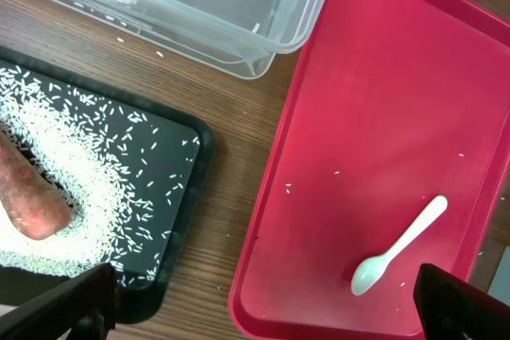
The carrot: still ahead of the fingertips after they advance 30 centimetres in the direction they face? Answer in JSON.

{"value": false}

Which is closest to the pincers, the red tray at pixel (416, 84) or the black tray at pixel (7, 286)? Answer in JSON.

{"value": "black tray"}

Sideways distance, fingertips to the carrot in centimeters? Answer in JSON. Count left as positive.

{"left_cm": 17.6}

